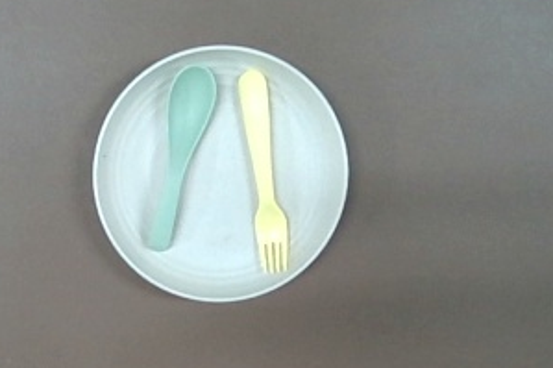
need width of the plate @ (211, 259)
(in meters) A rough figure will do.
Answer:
Roughly 0.20 m.
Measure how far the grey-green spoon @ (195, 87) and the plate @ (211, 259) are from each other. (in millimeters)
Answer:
Roughly 138 mm.
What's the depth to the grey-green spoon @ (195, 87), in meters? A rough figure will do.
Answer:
Roughly 0.55 m.
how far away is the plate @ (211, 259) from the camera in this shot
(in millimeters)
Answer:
Roughly 592 mm.
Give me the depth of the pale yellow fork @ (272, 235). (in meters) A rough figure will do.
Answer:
Roughly 0.58 m.
